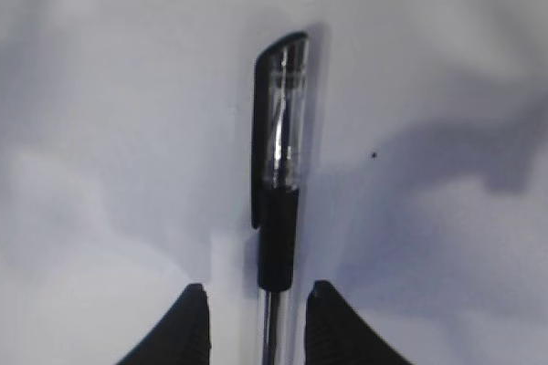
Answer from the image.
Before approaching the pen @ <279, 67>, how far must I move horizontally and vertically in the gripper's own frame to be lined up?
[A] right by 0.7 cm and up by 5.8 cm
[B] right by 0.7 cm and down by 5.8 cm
A
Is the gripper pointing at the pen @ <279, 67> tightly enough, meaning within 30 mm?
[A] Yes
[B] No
B
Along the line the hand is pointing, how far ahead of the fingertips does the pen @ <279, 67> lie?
1.0 cm
